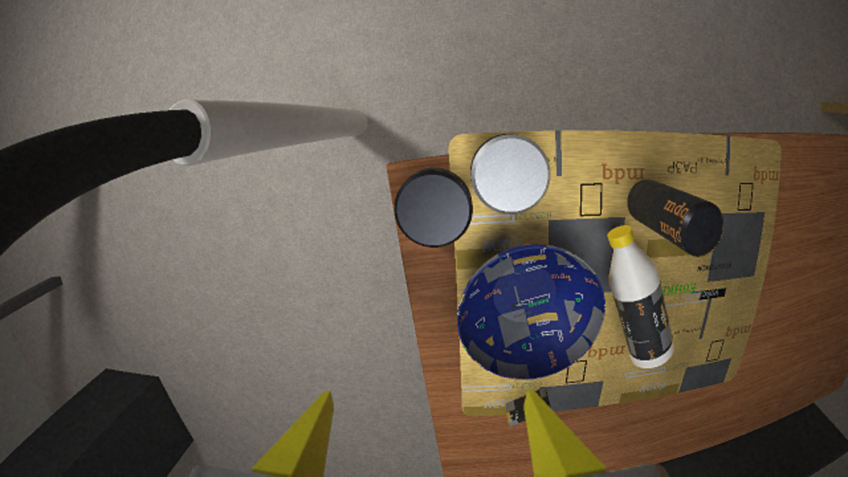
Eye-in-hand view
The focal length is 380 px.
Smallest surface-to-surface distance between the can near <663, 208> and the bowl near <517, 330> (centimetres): 8 cm
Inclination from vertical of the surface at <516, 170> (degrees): 90°
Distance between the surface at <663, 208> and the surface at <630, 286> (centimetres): 10 cm
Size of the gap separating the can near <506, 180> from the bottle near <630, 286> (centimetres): 9 cm
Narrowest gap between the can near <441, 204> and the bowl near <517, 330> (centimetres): 4 cm
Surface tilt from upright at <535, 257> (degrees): 47°
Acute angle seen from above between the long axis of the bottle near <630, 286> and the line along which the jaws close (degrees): 63°
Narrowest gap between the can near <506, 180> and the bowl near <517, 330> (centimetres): 3 cm
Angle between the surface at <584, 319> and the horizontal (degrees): 61°
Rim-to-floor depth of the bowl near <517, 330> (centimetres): 6 cm
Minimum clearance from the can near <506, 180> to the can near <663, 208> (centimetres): 11 cm
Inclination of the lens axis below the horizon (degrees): 72°
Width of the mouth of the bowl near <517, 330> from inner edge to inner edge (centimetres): 16 cm
